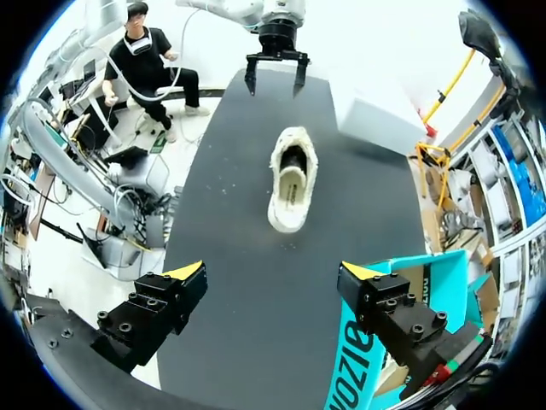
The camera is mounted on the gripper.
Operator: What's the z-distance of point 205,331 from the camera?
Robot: 27.1 cm
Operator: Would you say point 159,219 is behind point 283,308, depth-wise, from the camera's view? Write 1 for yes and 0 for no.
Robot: 1
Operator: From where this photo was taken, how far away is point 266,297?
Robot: 31.4 cm
